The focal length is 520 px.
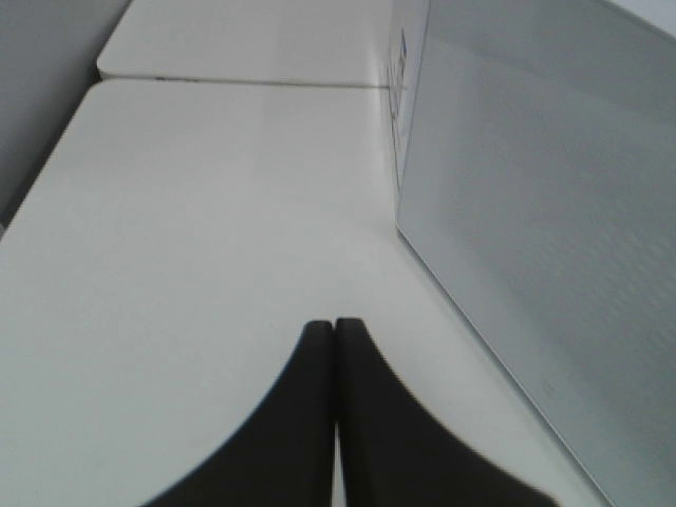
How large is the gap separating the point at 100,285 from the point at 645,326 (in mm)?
370

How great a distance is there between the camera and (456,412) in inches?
13.70

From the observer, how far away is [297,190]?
19.27 inches

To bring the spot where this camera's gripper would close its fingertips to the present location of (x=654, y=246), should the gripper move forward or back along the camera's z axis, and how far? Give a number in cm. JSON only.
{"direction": "forward", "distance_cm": 9.9}

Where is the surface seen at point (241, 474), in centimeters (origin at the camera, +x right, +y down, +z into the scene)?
(-1.2, 3.0, 6.5)

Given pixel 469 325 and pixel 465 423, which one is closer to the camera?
pixel 465 423

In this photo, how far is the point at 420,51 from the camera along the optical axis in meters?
0.326

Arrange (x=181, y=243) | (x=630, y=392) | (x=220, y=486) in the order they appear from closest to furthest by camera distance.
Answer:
(x=220, y=486)
(x=630, y=392)
(x=181, y=243)

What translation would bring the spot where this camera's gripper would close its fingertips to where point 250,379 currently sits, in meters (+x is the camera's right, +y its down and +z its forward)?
(-0.059, 0.071, 0.241)

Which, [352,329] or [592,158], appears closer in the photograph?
[352,329]

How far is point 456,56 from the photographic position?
11.65 inches

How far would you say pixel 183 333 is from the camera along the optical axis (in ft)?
1.265

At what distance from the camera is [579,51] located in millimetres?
222

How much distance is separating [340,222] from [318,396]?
1.241 ft

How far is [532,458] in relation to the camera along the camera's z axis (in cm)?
32.8

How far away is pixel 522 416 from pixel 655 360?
127mm

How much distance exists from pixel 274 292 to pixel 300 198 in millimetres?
108

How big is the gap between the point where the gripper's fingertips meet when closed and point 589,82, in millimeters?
175

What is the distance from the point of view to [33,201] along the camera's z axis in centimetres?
47.5

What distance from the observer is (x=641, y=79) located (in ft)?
0.656

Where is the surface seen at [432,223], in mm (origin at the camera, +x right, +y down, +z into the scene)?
(72, -5, 387)

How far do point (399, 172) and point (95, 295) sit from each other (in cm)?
26.0

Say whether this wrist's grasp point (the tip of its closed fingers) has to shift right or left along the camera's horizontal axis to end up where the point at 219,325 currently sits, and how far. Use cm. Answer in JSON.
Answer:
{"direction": "left", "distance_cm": 8.7}

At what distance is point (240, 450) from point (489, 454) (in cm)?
30.2

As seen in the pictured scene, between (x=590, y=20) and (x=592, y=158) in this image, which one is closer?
(x=590, y=20)

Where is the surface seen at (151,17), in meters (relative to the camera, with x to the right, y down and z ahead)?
(-0.246, -0.284, 0.702)

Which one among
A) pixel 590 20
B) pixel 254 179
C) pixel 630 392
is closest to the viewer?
pixel 590 20
